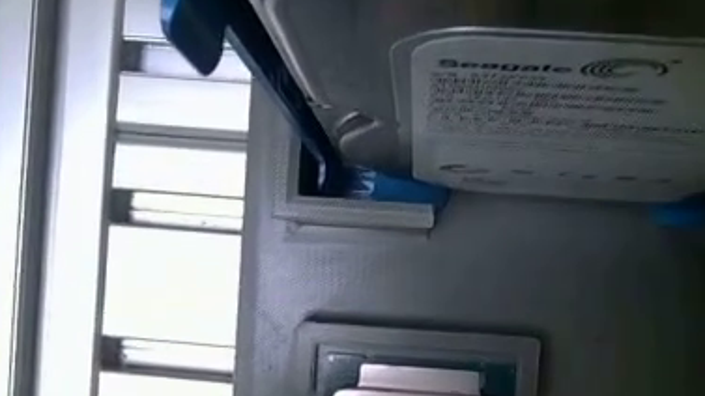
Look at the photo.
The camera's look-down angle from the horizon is 84°.
